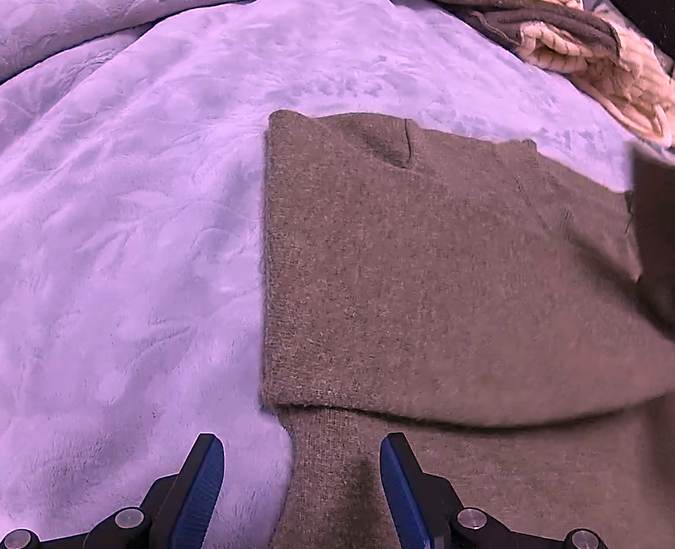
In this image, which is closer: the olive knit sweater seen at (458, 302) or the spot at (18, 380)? the spot at (18, 380)
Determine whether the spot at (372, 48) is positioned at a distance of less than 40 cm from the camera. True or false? true
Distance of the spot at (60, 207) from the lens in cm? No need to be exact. around 17 cm
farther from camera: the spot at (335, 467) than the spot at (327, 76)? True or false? false
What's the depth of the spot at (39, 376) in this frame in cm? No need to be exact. around 13 cm
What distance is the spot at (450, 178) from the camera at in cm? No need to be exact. around 23 cm
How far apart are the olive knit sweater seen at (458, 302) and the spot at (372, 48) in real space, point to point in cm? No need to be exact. around 24 cm
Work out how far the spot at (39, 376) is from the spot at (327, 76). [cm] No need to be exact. around 26 cm
